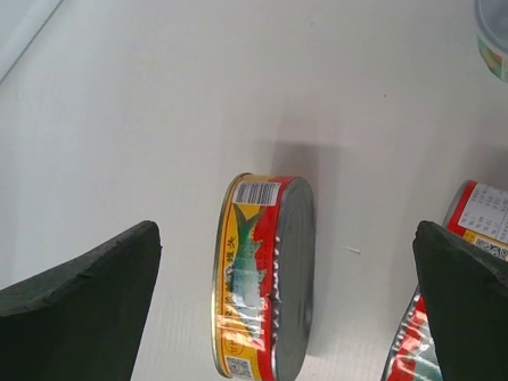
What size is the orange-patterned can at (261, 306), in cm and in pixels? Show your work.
True size ≈ 13.3 cm
Edges: (257, 380), (269, 176)
Size in pixels = √((269 − 257)² + (380 − 176)²) = 204 px
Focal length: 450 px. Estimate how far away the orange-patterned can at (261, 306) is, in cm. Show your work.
Distance from the camera = focal length × true size ÷ size in pixels = 450 × 13.3 ÷ 204 = 29.3 cm
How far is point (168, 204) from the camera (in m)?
0.396
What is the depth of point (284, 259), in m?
0.286
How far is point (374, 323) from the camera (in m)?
0.317
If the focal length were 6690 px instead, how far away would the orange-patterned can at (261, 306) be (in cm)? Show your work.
Distance from the camera = focal length × true size ÷ size in pixels = 6690 × 13.3 ÷ 204 = 436.2 cm
